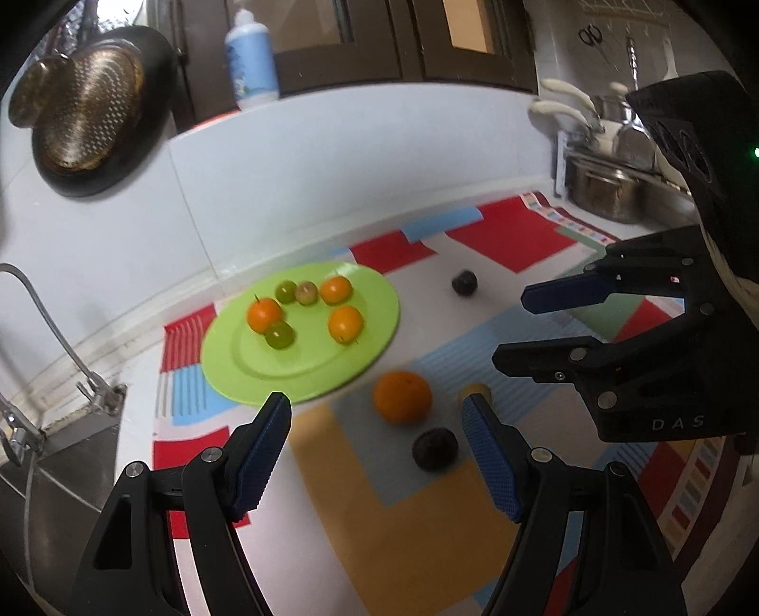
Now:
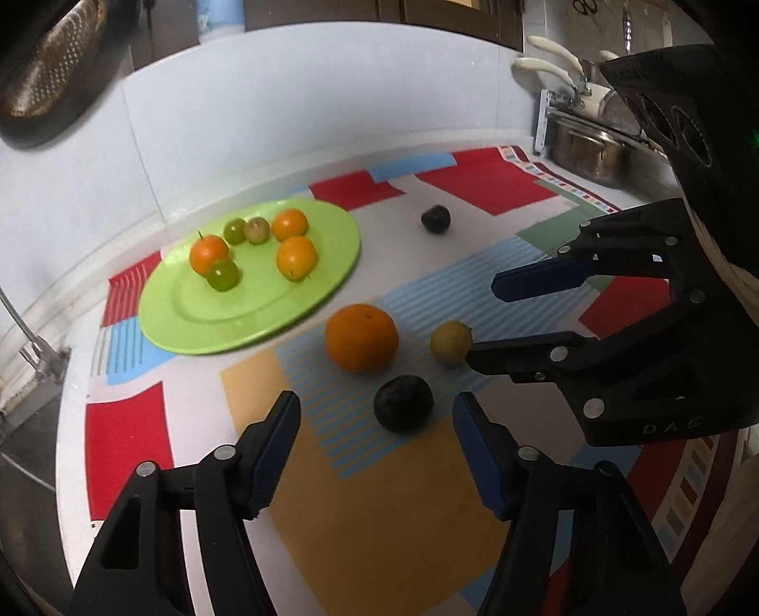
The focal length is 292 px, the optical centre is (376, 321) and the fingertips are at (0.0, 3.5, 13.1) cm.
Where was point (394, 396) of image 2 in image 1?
[427, 443]
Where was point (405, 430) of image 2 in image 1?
[436, 470]
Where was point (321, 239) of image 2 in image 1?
[366, 305]
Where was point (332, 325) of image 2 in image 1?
[378, 387]
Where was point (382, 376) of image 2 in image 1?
[419, 428]
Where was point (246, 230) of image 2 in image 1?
[297, 293]
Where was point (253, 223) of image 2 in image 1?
[303, 287]
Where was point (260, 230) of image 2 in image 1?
[309, 294]
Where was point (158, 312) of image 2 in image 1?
[220, 364]
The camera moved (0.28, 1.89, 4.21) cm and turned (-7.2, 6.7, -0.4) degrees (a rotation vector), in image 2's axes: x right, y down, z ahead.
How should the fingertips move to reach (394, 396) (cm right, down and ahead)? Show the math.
In image 1: (427, 443)
Lens distortion: small
With the camera's turn undone = (427, 443) rotated by (7.2, -6.7, 0.4) degrees = (390, 401)
Shift in y = 401 - 396 = 5 px, too small to triangulate
Estimated depth ~ 13.5 cm
Right of the camera = (x - centre x) * depth / focal length = (394 - 376) * 13.5 / 292 = 0.8 cm
Down from the camera = (y - centre y) * depth / focal length = (396 - 321) * 13.5 / 292 = 3.5 cm
From the fingertips = (right, down, depth) - fingertips = (0.8, 3.5, 13.5) - (0.0, 3.5, 13.1) = (0.8, 0.0, 0.4) cm
Between the fingers? yes
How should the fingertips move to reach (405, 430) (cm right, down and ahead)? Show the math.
In image 1: (436, 470)
Lens distortion: too large to triangulate
Estimated depth ~ 13.9 cm
Right of the camera ~ 1.5 cm
Down from the camera ~ 5.5 cm
From the fingertips = (right, down, depth) - fingertips = (1.5, 5.5, 13.9) - (0.0, 3.5, 13.1) = (1.5, 2.0, 0.8) cm
Between the fingers? no
